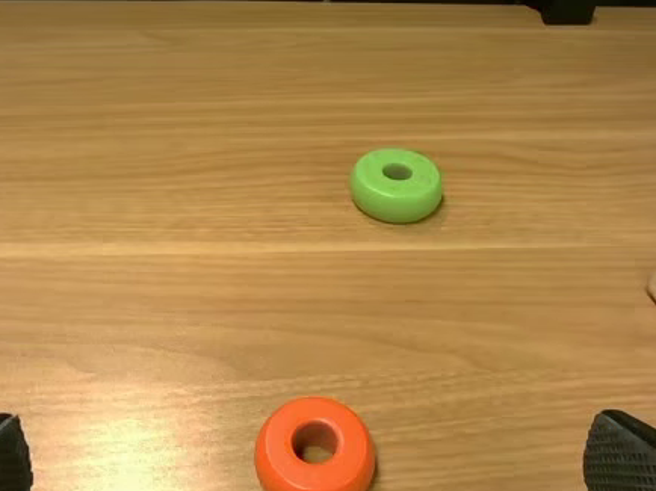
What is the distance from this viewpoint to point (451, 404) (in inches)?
9.79

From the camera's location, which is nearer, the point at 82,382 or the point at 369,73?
the point at 82,382

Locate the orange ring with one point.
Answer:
[315, 458]

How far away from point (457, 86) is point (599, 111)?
0.342 ft

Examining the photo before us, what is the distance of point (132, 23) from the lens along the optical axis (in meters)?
0.520

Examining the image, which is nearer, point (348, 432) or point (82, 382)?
point (348, 432)

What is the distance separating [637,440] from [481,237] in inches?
10.21

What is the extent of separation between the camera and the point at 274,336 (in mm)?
270

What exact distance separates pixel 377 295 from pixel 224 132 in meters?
0.171

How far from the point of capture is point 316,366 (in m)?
0.259

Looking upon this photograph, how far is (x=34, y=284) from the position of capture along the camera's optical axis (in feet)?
0.933

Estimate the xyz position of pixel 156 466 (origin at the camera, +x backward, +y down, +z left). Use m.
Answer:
(-0.220, 0.083, 0.065)

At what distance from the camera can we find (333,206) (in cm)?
34.2

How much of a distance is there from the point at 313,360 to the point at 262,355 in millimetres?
23

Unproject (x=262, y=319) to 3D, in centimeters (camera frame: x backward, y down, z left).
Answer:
(-27.7, 3.5, 3.1)

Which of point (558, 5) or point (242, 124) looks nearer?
point (242, 124)

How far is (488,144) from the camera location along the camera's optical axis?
1.312 feet

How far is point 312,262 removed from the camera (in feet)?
1.009
